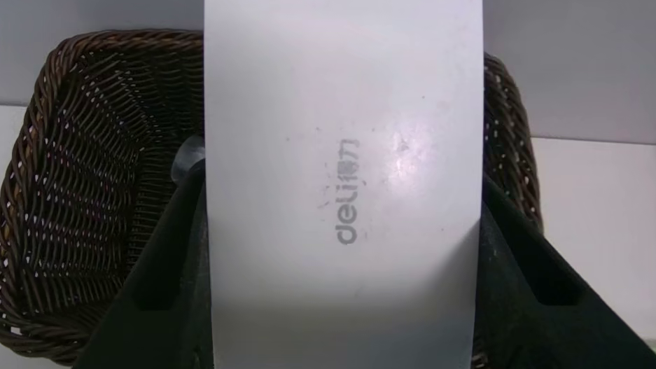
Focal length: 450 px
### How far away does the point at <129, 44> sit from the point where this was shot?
27.6 cm

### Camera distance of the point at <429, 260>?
11.0 cm

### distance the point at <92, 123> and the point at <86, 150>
1.9 cm

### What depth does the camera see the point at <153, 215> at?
33.0 cm

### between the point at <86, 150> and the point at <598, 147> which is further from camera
the point at <598, 147>

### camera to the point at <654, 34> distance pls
28.8 cm

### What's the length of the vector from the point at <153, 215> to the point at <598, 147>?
37.3 cm

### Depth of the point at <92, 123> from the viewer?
29.2 cm

